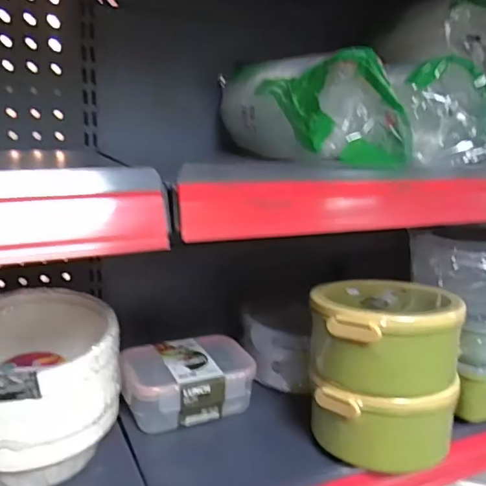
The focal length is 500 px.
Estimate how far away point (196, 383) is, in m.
0.567
